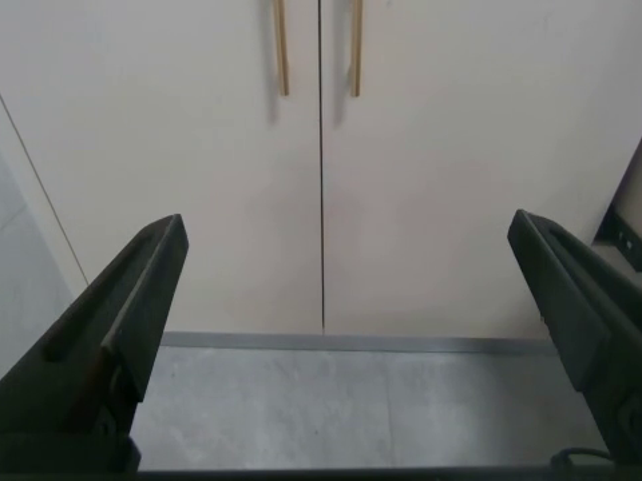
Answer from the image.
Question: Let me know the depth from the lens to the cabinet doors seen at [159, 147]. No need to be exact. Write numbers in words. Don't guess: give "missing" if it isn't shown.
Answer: fifty-three centimetres

